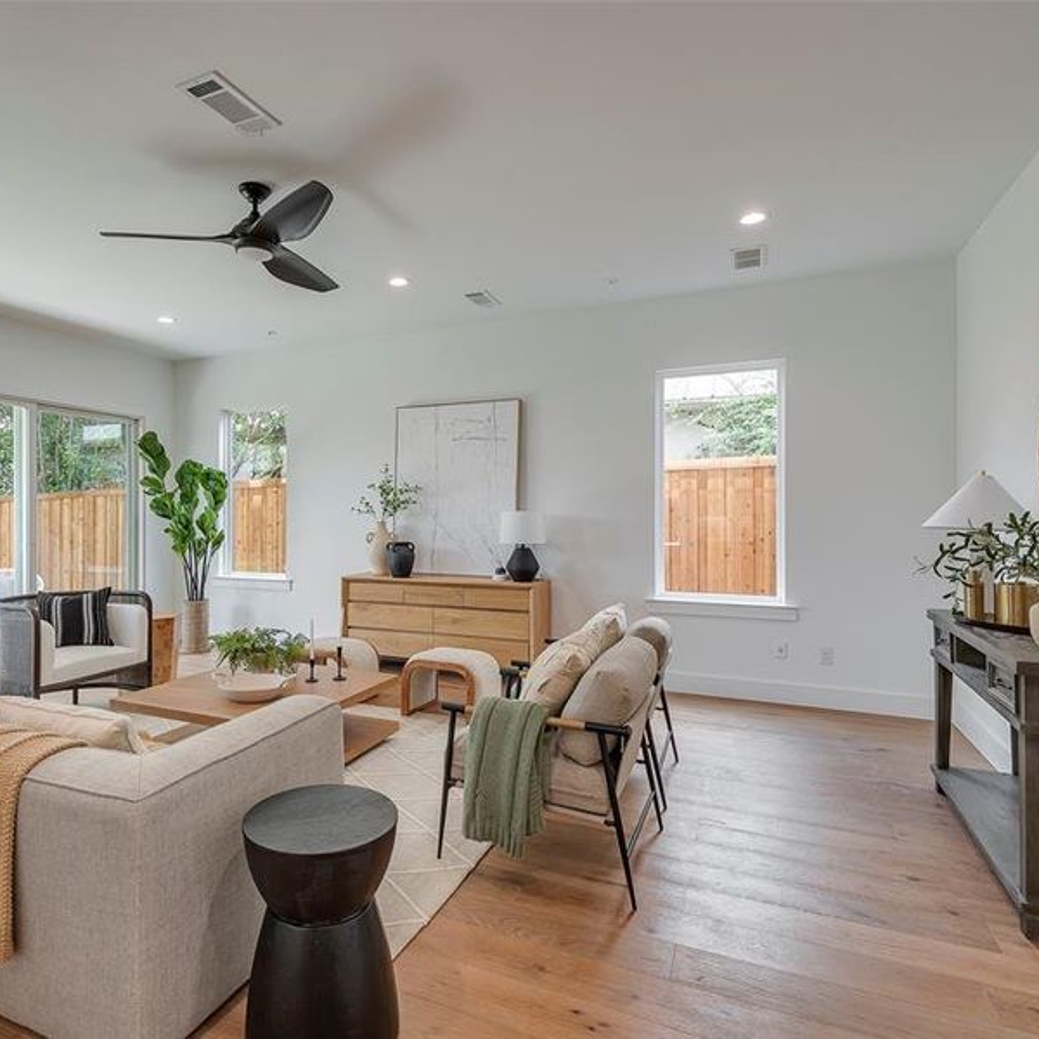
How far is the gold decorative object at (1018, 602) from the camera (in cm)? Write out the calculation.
Opposite edges: (1016, 580), (1016, 629)
Physical span ≈ 18.1 cm
Span in the image = 629 - 580 = 49 px
Focal length ≈ 690 px
Depth = focal length · physical span / span in the image = 690 · 18.1 / 49 = 254.9 cm
